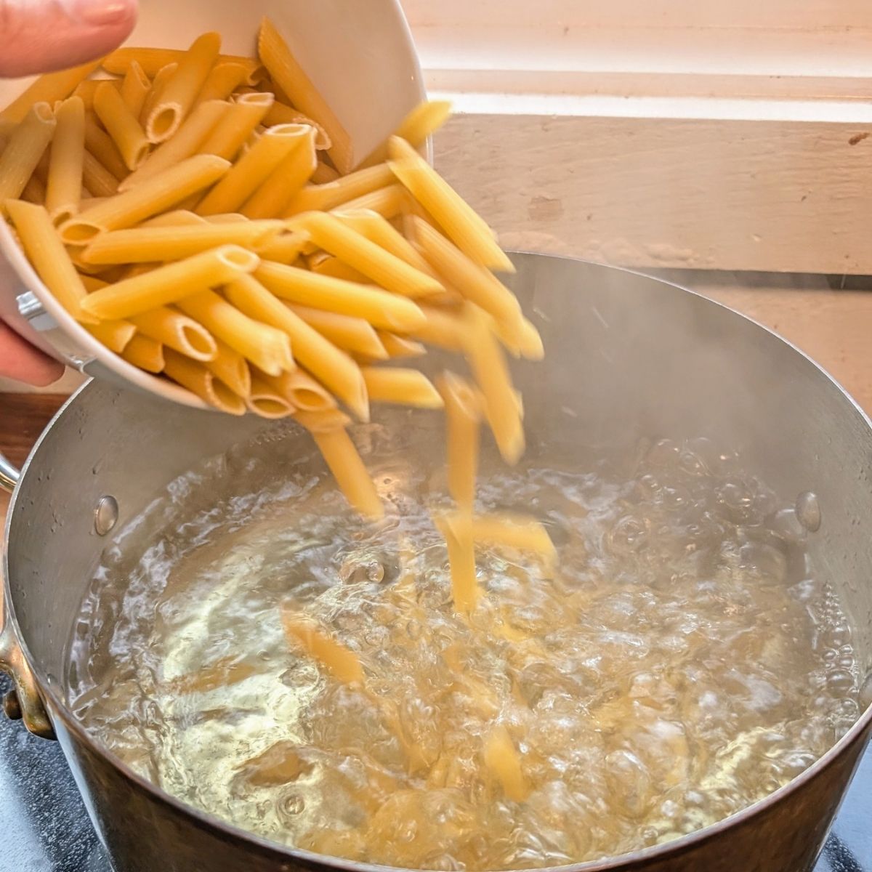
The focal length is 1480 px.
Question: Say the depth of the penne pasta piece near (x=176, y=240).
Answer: 37.0 centimetres

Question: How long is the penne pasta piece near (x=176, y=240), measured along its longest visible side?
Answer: 5.0 centimetres

